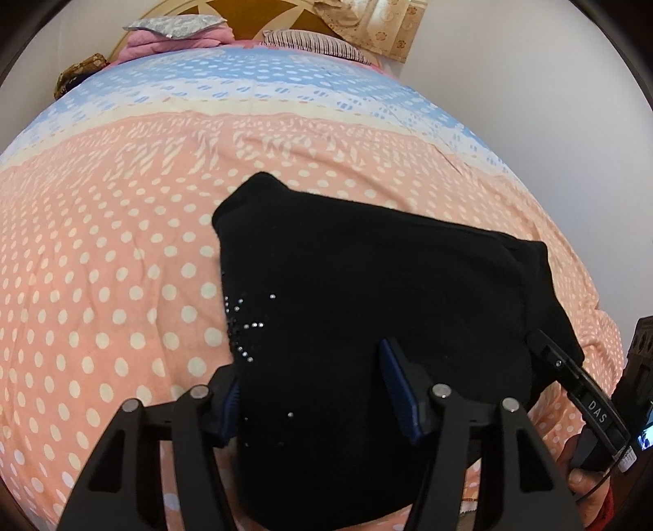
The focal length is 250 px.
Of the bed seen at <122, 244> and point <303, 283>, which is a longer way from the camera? The farther one is the bed seen at <122, 244>.
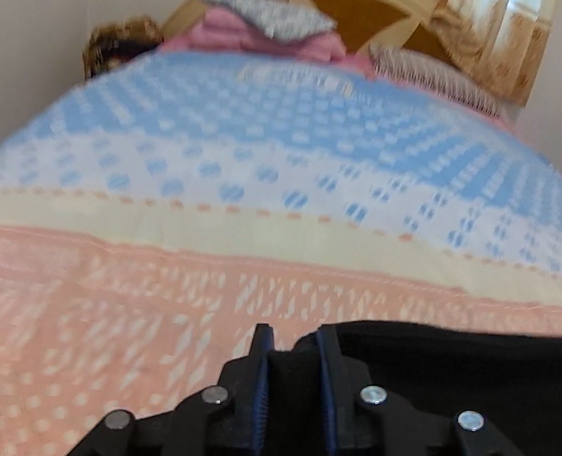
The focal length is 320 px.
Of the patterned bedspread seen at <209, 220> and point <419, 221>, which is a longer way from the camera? The farther one is point <419, 221>.
